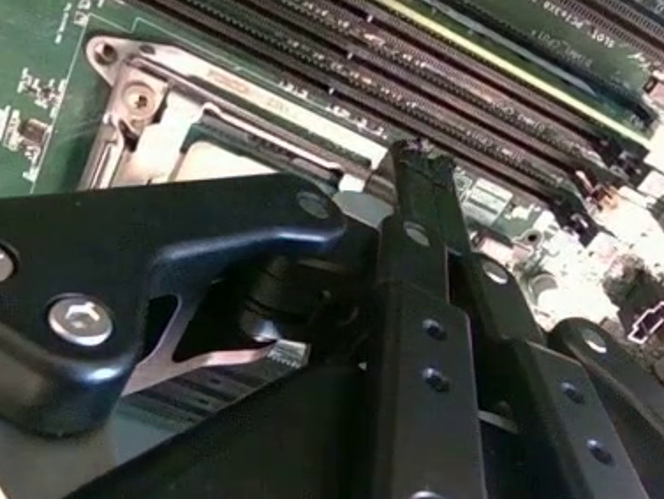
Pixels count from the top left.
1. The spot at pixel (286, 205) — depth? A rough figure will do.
112 mm.
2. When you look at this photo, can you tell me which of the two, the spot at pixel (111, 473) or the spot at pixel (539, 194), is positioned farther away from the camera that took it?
The spot at pixel (539, 194).
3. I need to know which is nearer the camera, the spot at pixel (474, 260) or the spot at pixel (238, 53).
The spot at pixel (474, 260).
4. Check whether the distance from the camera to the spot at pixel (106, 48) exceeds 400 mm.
Nope.
